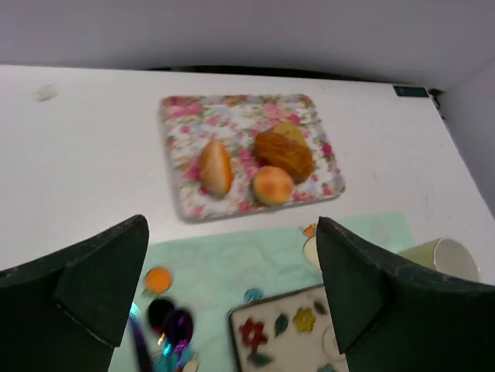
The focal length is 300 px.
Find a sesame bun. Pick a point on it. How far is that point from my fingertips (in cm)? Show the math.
Where the fingertips would meet: pixel (230, 223), depth: about 14.9 cm
Sesame bun: pixel (272, 182), depth: about 45.5 cm
Ahead = object depth - fingertip depth = 45.5 - 14.9 = 30.6 cm
Right of the fingertips: about 5.2 cm
Down from the fingertips: about -2.6 cm
Straight-line distance = sqrt(ahead^2 + right^2 + down^2) = sqrt(30.6^2 + 5.2^2 + (-2.6)^2) = 31.1 cm
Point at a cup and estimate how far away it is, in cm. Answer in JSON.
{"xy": [444, 255], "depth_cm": 41.6}
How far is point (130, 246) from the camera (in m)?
0.13
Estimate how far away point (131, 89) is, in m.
0.50
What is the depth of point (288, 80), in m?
0.61
